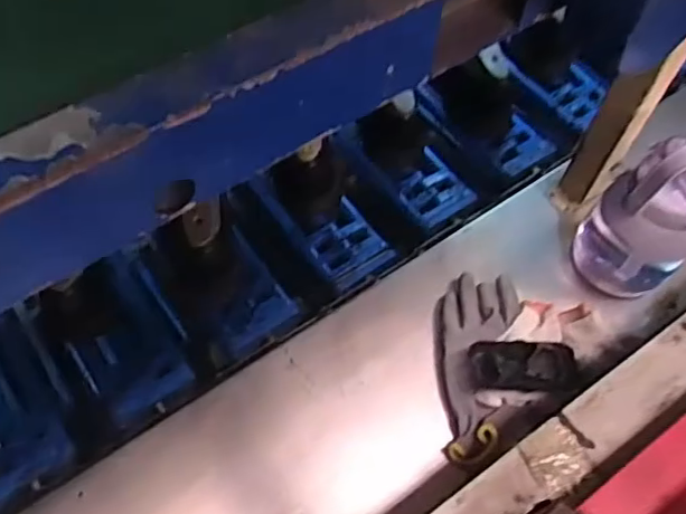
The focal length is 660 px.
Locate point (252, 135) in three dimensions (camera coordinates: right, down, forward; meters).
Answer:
(-0.053, -0.071, 0.385)

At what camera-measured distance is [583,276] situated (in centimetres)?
80.1

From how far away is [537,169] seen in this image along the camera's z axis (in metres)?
0.902

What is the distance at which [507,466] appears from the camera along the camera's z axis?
50.9cm

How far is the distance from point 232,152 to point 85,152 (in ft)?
0.297

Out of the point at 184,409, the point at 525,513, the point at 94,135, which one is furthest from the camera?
the point at 184,409

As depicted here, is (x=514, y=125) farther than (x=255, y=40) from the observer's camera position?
Yes

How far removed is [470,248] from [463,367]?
16.6 cm

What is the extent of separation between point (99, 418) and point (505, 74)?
2.133 feet

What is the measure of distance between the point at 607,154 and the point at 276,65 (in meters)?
0.521

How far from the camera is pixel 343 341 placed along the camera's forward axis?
71.0 cm

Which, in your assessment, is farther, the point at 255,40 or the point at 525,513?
the point at 525,513

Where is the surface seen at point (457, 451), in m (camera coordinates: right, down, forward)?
(0.114, 0.196, 0.656)

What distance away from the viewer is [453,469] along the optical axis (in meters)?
0.659

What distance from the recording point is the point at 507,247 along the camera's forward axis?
0.798 meters

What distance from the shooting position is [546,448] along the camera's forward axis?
51.8 cm

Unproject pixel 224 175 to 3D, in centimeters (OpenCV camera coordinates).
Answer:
(-7.1, -4.9, 39.3)

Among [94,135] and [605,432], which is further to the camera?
[605,432]

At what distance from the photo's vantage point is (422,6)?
1.280ft

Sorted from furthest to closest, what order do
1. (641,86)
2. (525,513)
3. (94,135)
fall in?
(641,86)
(525,513)
(94,135)

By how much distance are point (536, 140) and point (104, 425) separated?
676 mm

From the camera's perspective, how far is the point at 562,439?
1.711 feet

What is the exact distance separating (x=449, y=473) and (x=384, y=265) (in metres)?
0.268
